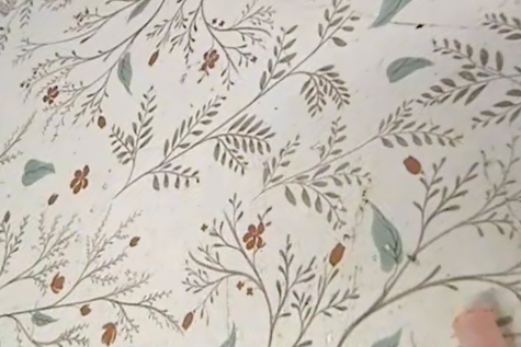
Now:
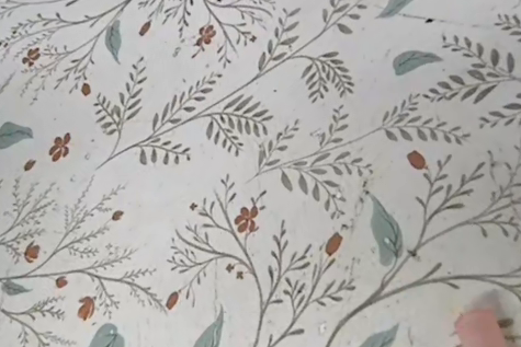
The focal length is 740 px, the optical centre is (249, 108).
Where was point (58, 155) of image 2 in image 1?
[78, 188]
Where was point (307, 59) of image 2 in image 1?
[305, 75]
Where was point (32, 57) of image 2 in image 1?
[52, 95]
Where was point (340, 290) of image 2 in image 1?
[345, 300]
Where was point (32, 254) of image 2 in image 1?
[58, 285]
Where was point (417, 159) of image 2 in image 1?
[413, 164]
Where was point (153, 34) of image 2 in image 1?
[161, 63]
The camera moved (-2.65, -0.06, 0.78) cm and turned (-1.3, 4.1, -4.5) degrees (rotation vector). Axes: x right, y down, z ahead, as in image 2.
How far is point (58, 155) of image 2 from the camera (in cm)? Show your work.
Match in image 1: (78, 188)
Lens distortion: small, but non-square pixels can throw off triangulation
Depth by eye ≈ 43.6 cm
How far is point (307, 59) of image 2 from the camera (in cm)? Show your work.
Match in image 1: (305, 75)
Lens distortion: small
Without the rotation = (305, 75) rotated by (1.3, -4.1, 4.5) degrees = (255, 61)
Disparity in x = 255 - 307 = -52 px
Pixels from centre = 255 - 249 = 6 px
Depth = (focal length · move right - pixels from centre · move ahead) / disparity = (740 · (-2.65) - 6 · 0.78) / (-52) = (-1961 - 4.68) / (-52) = -1965.68 / (-52) = 37.8 cm
